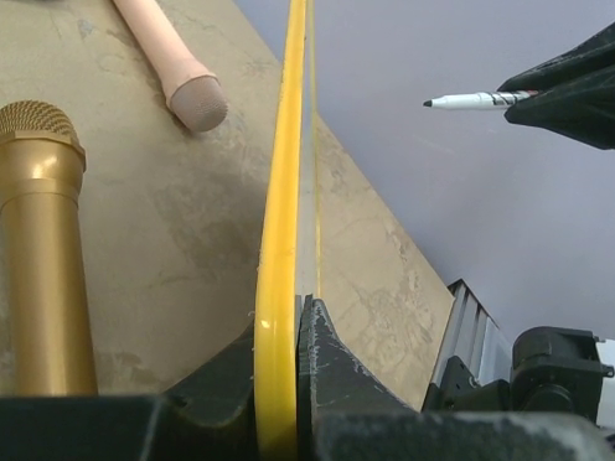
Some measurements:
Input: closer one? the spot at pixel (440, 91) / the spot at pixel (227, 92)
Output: the spot at pixel (227, 92)
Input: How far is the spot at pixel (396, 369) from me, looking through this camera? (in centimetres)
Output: around 47.0 cm
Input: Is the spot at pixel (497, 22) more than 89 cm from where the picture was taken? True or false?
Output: false
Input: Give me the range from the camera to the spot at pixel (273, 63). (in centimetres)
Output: around 67.6 cm
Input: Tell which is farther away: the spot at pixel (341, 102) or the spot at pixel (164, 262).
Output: the spot at pixel (341, 102)
